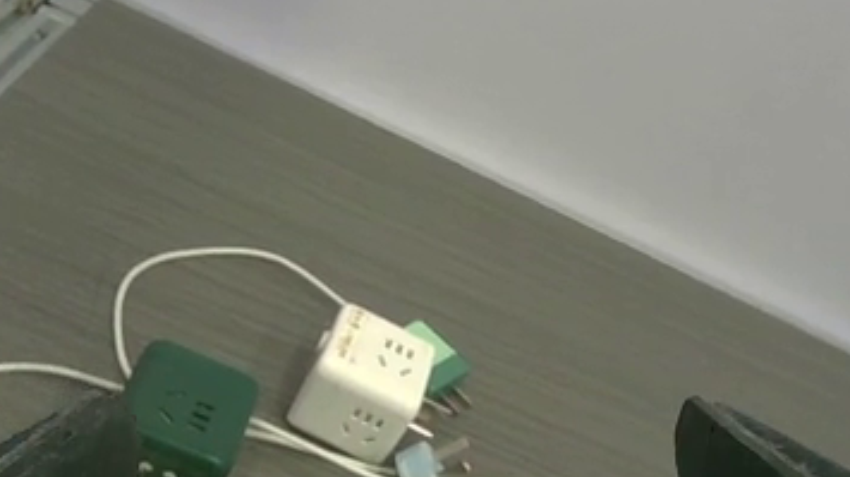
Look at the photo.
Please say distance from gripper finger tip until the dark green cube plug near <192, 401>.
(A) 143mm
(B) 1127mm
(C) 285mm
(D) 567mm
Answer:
(C)
